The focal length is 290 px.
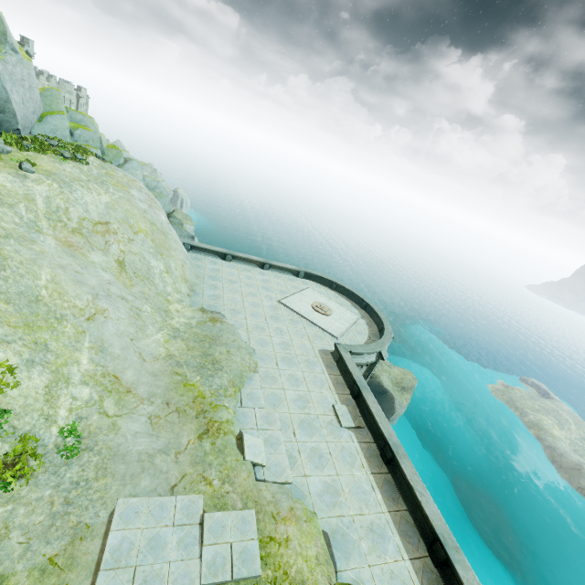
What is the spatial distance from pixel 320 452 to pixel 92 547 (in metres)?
8.31

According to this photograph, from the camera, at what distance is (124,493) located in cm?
862

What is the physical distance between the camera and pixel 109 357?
11.9 m

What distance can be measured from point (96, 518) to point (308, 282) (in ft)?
77.9

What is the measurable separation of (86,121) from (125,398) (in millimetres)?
22700

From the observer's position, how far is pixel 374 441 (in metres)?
14.4

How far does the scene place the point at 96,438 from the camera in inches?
378

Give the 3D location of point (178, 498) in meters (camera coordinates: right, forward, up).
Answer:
(-3.46, 8.88, -6.26)

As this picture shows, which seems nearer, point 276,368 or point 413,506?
point 413,506

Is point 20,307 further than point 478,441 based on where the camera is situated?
No

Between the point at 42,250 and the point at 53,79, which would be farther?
the point at 53,79

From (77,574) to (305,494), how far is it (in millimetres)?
7017

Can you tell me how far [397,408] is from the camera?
30219 mm

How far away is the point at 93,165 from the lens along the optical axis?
1975 centimetres

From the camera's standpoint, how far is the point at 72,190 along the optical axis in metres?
15.7

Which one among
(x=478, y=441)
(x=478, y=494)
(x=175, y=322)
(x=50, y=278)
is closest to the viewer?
(x=50, y=278)

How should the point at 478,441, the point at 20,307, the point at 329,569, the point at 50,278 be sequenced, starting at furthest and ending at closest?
1. the point at 478,441
2. the point at 50,278
3. the point at 20,307
4. the point at 329,569

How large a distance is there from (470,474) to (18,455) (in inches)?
1653

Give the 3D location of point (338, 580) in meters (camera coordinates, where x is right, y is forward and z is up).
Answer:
(1.43, 9.08, -8.95)

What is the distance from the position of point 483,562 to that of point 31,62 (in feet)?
154

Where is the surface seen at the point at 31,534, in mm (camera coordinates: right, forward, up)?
(-6437, 7215, -5964)

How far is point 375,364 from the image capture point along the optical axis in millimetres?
21797

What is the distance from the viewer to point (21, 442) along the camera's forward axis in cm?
838
